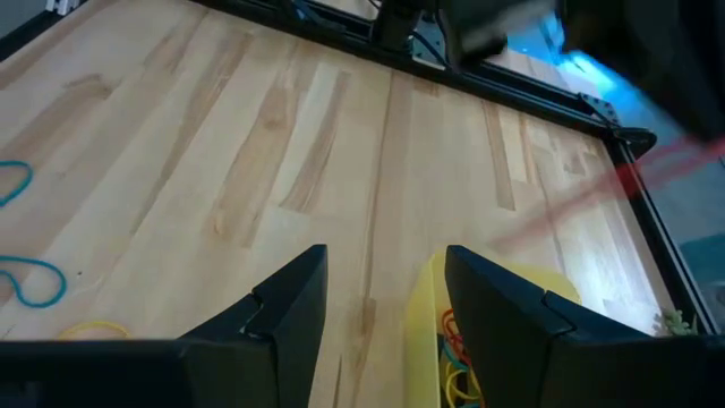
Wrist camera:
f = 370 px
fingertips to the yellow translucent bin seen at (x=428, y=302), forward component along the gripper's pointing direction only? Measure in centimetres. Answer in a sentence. Measured along the approach axis, the fingertips are short of the yellow translucent bin seen at (x=428, y=302) by 11.8 cm.
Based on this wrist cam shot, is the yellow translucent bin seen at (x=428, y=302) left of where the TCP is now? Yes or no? No
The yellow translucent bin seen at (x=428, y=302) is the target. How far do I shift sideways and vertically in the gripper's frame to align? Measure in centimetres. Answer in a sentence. The alignment correction needed for the yellow translucent bin seen at (x=428, y=302) in the end effector's frame is 3.6 cm to the right and 9.8 cm down.
